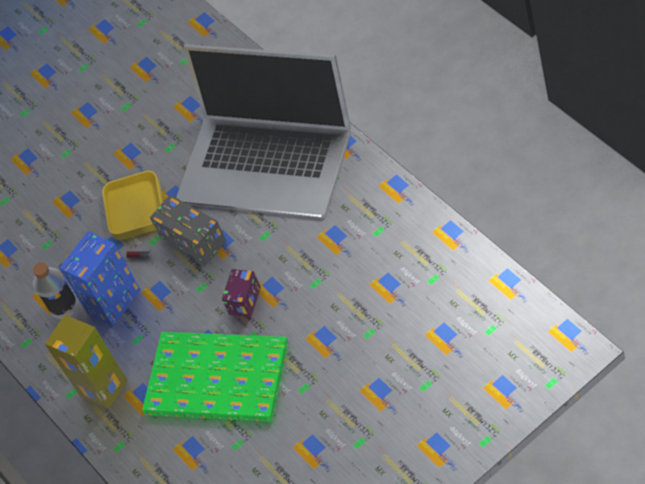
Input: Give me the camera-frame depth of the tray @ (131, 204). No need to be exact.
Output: 3.8 m
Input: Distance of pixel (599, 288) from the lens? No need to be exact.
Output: 4.4 m
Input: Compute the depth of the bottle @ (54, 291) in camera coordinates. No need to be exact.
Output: 3.6 m
